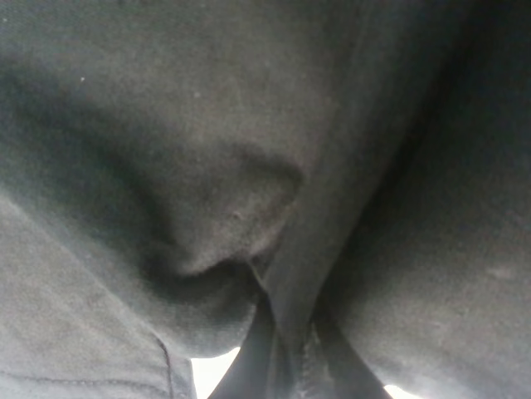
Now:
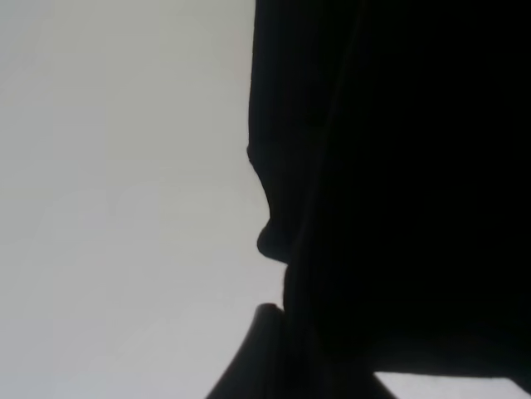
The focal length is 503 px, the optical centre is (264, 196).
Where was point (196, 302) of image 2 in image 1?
out of view
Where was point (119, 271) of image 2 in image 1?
out of view
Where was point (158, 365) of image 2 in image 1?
out of view
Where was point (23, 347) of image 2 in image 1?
out of view
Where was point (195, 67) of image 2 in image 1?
out of view
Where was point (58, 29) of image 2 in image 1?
out of view
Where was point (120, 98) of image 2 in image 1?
out of view
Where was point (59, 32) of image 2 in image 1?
out of view
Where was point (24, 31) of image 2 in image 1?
out of view
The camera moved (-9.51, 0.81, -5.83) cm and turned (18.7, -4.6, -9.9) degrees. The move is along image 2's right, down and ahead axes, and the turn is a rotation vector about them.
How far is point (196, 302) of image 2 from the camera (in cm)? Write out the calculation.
Match in image 1: out of view, so can't triangulate
Estimated depth ≈ 22.9 cm
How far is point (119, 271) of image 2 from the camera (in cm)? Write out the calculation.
Match in image 1: out of view, so can't triangulate
Estimated depth ≈ 24.6 cm
